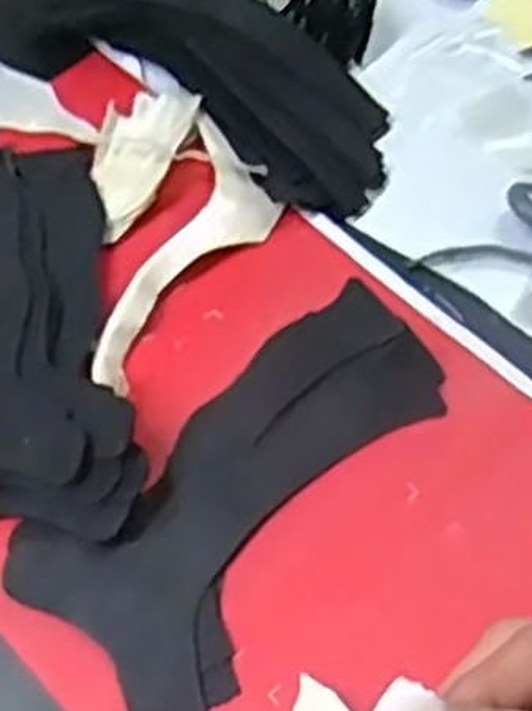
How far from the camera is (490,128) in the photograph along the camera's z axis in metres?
0.553

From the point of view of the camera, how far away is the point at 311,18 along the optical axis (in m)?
0.546

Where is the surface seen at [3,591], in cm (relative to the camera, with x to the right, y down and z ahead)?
(-10.2, 9.1, 42.6)

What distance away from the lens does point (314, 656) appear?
16.31 inches

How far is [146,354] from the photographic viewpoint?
19.09 inches

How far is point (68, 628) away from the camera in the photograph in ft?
1.374

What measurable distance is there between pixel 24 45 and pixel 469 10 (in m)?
0.217

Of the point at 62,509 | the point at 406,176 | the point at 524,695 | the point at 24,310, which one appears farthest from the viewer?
the point at 406,176

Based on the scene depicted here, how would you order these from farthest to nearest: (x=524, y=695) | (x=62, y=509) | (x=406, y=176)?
(x=406, y=176) → (x=62, y=509) → (x=524, y=695)

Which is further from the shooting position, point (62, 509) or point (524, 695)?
point (62, 509)

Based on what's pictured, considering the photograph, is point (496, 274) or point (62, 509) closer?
point (62, 509)

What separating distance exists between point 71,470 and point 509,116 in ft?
0.894

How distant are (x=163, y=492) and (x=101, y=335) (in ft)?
0.255

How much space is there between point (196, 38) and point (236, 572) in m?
0.257

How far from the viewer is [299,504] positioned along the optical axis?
0.448 metres

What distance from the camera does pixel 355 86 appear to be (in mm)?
556

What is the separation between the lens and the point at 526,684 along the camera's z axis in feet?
0.907

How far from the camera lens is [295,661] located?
1.353ft

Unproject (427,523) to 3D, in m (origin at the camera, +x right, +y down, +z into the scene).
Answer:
(0.064, 0.067, 0.443)

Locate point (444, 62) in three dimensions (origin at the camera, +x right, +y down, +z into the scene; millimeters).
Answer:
(86, -140, 574)

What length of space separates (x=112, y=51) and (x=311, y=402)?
219 millimetres

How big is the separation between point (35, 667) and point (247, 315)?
17.8cm

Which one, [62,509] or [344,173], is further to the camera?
[344,173]
